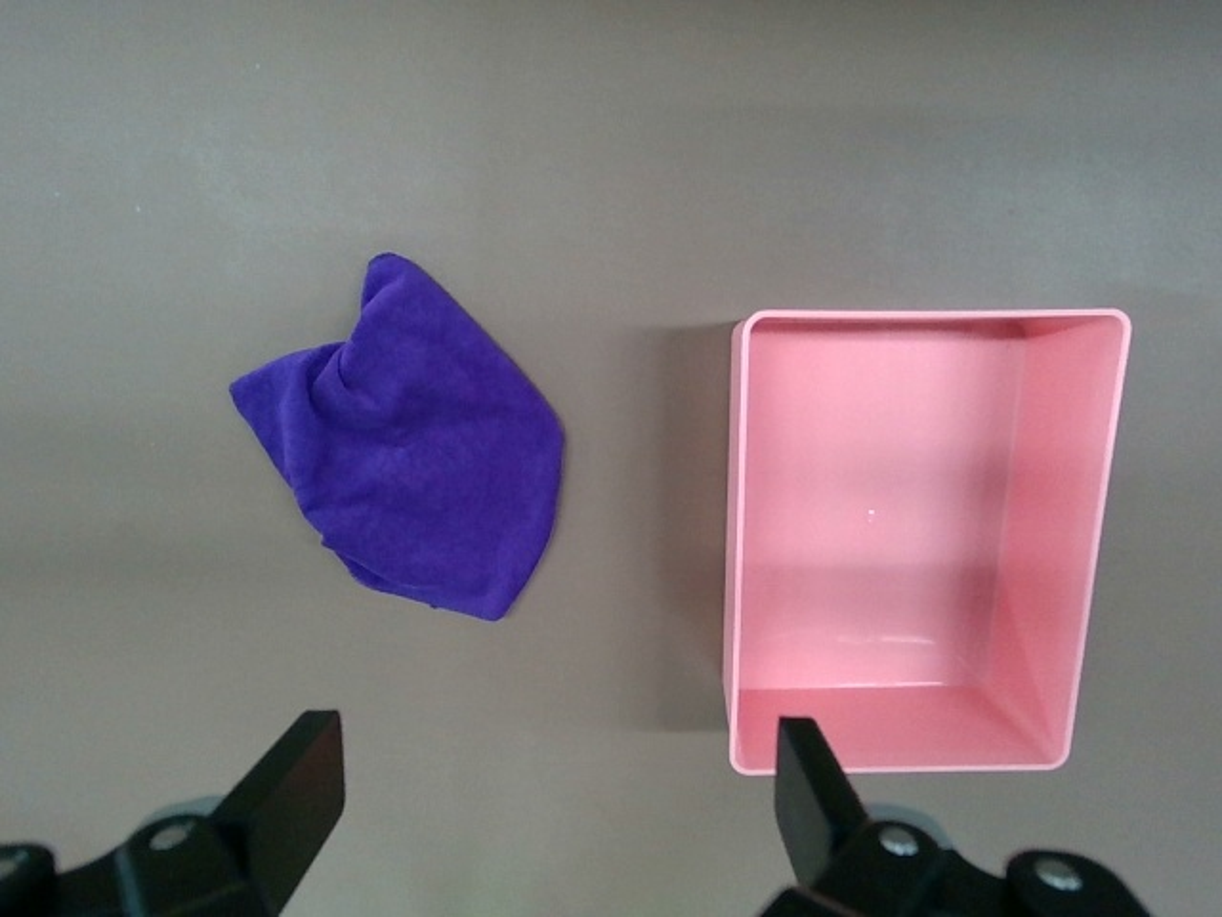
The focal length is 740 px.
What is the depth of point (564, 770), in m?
0.629
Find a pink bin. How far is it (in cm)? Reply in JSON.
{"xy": [923, 453], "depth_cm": 56.9}
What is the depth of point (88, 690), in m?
0.609
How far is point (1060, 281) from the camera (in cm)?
54.2
